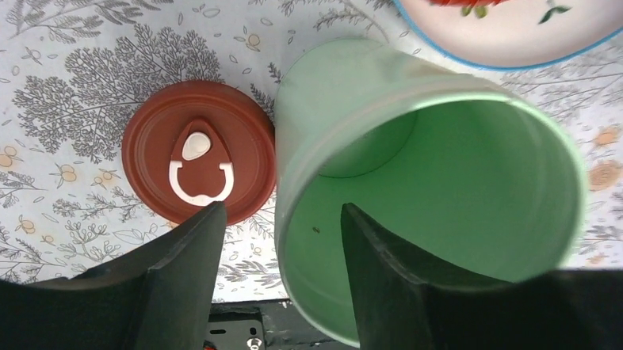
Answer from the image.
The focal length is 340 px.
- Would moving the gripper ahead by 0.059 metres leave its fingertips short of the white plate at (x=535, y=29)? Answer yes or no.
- yes
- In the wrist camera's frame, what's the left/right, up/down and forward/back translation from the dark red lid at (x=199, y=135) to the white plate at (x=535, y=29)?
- 0.226 metres to the right; 0.070 metres up; 0.012 metres back
